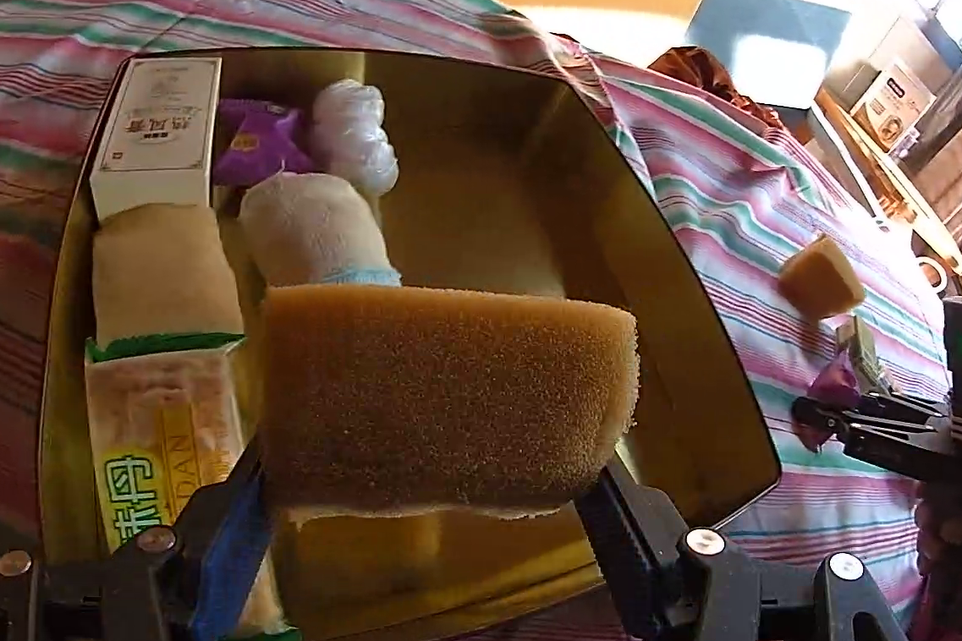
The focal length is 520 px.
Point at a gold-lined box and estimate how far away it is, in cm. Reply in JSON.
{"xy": [685, 298], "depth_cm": 24.3}
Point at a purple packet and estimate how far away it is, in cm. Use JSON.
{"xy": [253, 132], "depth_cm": 23.8}
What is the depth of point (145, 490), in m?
0.132
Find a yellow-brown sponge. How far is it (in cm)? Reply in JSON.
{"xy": [448, 391], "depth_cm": 9.7}
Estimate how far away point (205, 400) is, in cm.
14.9
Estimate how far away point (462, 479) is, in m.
0.094
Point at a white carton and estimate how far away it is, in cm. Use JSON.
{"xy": [161, 136], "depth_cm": 19.3}
